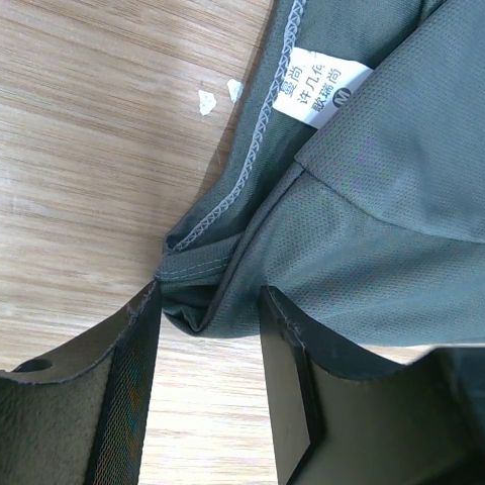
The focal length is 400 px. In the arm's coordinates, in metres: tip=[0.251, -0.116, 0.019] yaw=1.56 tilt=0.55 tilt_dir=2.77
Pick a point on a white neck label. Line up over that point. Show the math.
White neck label: at (326, 82)
Spot straight below the gripper: (212, 293)
Error right in the picture ≈ 0.040 m
Error up in the picture ≈ 0.074 m
Picture right, in the arm's axes = (cos(yaw), sin(yaw)) = (cos(1.56), sin(1.56)) = (0.011, 1.000)
Picture up, in the arm's axes = (-sin(yaw), cos(yaw)) = (-1.000, 0.011)
Move = error right × picture right + error up × picture up = 0.040 × (0.011, 1.000) + 0.074 × (-1.000, 0.011) = (-0.074, 0.041) m
Goal = tip + move = (0.251, -0.116) + (-0.074, 0.041) = (0.177, -0.075) m
Distance to move = √((-0.074)² + 0.041²) = 0.085 m
Lined up before the move (within 0.02 m)? 0.085 ≥ 0.02, so no
